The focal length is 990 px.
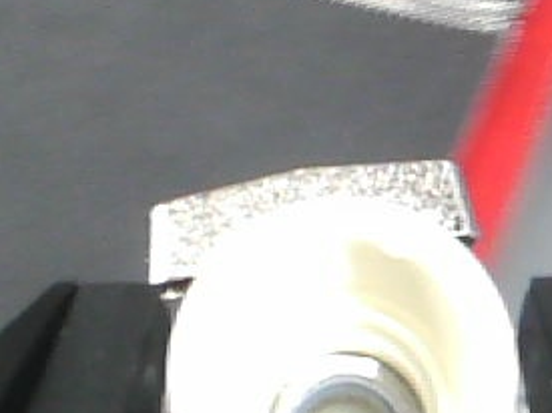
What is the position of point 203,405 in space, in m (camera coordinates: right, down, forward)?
(-0.008, 0.021, 0.112)

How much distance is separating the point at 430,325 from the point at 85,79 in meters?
0.48

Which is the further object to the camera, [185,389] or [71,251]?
[71,251]

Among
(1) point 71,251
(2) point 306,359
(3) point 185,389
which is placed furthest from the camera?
(1) point 71,251

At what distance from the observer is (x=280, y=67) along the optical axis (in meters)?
0.59

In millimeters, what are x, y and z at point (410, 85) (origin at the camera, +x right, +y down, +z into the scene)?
(78, -70, 569)

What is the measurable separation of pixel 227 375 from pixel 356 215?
3.4 cm

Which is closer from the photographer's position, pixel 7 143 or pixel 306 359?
pixel 306 359

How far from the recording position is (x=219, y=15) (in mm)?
615

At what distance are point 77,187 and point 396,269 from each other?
1.366 ft

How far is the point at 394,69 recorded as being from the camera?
577 millimetres

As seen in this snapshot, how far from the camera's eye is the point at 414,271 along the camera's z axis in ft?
0.45

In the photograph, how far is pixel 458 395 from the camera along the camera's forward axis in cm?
11.5

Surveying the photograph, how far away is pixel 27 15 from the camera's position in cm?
61.2

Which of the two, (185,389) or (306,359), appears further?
(306,359)

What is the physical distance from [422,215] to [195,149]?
420 millimetres

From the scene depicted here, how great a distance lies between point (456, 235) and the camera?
0.14 metres

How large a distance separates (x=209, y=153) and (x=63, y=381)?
45.3 centimetres

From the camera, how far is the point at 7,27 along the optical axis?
606mm

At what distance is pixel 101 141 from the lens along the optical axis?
0.56 m

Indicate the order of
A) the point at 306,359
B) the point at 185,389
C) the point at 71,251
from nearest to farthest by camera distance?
the point at 185,389 < the point at 306,359 < the point at 71,251

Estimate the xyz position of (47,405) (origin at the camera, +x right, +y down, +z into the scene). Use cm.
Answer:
(-2.1, 1.8, 9.9)
